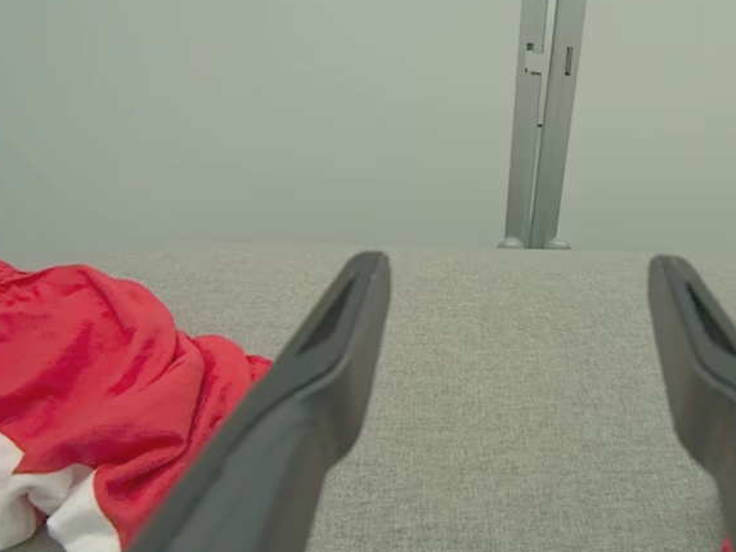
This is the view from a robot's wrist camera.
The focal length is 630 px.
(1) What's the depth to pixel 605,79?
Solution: approximately 74.2 cm
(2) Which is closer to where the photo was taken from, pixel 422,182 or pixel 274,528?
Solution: pixel 274,528
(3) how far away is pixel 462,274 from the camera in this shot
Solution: approximately 47.8 cm
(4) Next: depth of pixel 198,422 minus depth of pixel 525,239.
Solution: approximately -54.6 cm
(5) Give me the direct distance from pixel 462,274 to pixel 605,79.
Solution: approximately 42.8 cm
